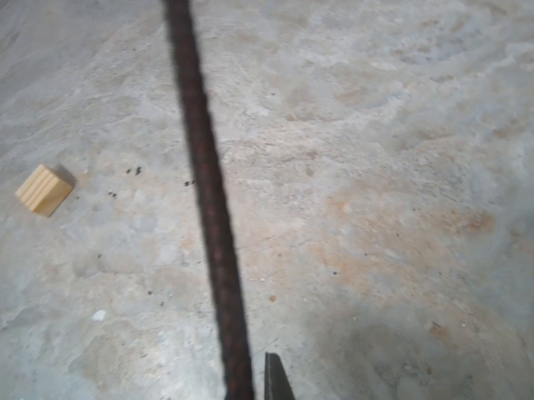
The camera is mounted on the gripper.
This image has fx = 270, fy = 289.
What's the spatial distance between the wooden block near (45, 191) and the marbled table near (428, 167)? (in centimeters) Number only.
27.7
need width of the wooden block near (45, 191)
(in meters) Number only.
0.032
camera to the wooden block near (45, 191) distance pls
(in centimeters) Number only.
21.3
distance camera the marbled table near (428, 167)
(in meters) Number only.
0.170
